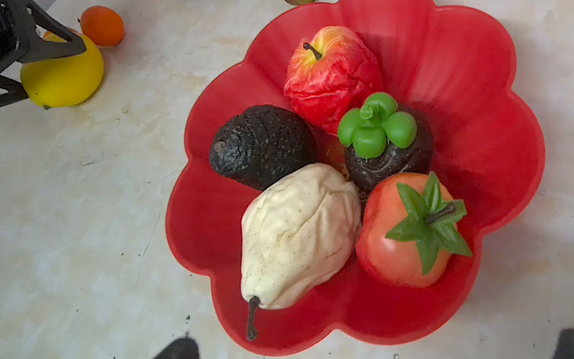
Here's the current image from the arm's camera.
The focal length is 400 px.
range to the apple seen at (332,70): 26cm
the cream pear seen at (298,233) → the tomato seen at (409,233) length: 6cm
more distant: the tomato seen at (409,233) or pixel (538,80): Pixel (538,80)
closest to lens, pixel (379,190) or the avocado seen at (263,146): Pixel (379,190)
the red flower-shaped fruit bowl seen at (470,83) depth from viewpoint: 25cm
